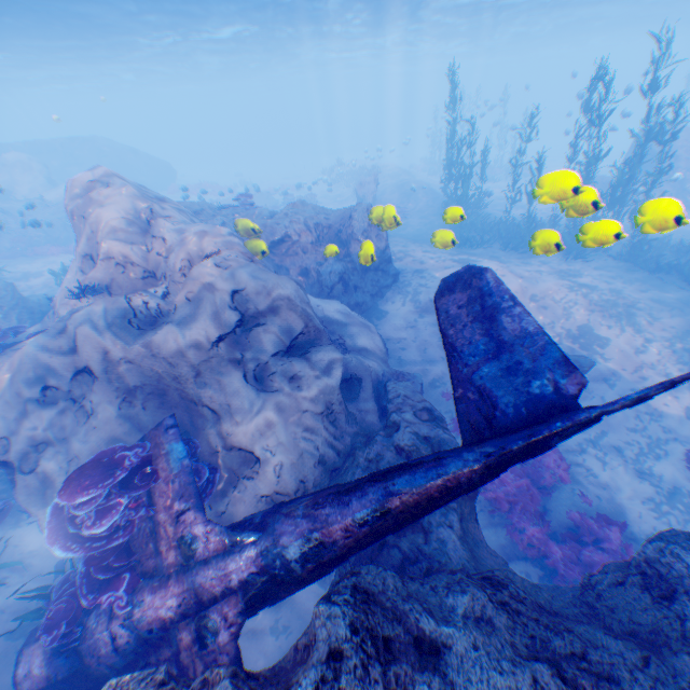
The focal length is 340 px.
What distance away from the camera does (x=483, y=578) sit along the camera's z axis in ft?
14.5

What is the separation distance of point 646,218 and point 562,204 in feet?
4.16

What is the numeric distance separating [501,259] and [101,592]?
1814cm

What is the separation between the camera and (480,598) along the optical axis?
12.3 ft

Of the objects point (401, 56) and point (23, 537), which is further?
point (401, 56)

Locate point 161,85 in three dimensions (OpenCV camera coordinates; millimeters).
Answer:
(-30187, -42581, 56656)

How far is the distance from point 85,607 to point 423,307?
11.5 meters

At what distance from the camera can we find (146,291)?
7.71 metres

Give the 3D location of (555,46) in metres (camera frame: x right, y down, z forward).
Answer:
(31.46, -44.50, 51.50)

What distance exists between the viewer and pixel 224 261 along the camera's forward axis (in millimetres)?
7457

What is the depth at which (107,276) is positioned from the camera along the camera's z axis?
9156 millimetres

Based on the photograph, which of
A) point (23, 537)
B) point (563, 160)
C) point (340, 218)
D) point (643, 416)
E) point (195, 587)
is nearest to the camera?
point (195, 587)

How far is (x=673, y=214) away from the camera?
486cm

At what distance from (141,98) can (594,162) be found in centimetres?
9396

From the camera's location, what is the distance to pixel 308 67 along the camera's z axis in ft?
166

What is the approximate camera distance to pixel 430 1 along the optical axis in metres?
24.2

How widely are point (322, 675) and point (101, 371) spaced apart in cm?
647

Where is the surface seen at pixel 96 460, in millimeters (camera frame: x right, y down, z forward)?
(-3928, 1832, 5453)

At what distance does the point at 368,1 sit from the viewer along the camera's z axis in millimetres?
23016

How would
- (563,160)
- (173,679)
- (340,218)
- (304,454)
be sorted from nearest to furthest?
(173,679)
(304,454)
(340,218)
(563,160)

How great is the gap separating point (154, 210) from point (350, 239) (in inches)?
257

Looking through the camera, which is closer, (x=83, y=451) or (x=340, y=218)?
(x=83, y=451)

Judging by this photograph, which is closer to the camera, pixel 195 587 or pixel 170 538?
pixel 195 587
